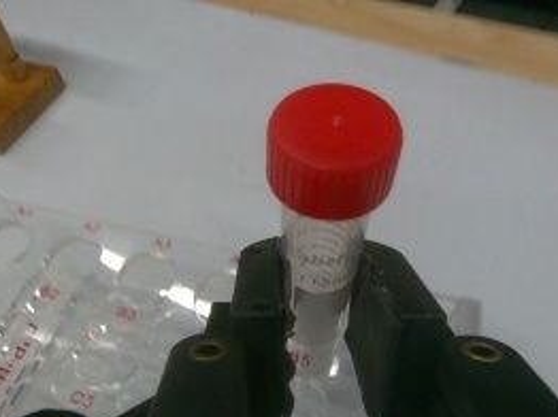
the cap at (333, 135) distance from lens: 6.0 cm
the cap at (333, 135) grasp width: 1.7 cm
